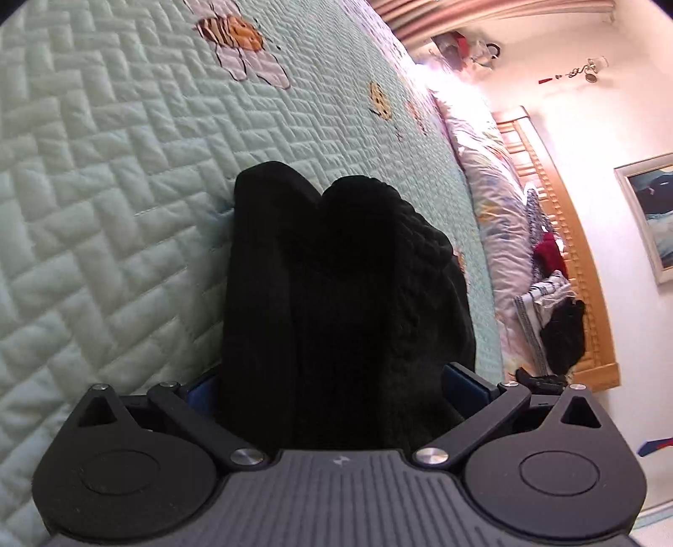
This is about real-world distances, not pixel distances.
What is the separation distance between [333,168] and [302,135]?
37 mm

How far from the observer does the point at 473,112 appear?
1.238 meters

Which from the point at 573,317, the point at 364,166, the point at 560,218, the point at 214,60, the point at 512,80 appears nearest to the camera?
the point at 214,60

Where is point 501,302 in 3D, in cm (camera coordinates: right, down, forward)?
(50.3, 4.4, 89.0)

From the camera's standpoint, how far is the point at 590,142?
1.307 meters

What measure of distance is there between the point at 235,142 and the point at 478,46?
8.612ft

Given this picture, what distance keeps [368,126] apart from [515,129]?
1.759 metres

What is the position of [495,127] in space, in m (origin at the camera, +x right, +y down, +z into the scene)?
(0.797, -0.825, 1.317)

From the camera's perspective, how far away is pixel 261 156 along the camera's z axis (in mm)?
159

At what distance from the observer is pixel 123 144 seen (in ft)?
0.291

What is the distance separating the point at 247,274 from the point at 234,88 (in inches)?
4.77

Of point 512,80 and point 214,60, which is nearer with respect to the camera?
point 214,60

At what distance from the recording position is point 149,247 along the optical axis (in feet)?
0.318

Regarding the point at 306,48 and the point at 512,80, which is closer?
the point at 306,48

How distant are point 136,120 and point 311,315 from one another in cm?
11.5

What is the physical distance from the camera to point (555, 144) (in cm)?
146.5

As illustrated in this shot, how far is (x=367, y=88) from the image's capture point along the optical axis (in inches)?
14.51

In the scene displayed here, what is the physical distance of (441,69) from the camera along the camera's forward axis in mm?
1643

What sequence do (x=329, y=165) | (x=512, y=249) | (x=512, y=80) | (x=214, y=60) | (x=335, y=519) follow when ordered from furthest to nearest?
(x=512, y=80)
(x=512, y=249)
(x=329, y=165)
(x=214, y=60)
(x=335, y=519)

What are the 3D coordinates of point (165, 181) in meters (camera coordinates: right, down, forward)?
(-0.069, -0.042, 0.105)

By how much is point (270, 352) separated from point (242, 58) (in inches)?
7.45

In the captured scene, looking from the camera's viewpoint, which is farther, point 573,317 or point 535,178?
point 535,178

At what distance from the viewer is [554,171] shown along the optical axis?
1348mm
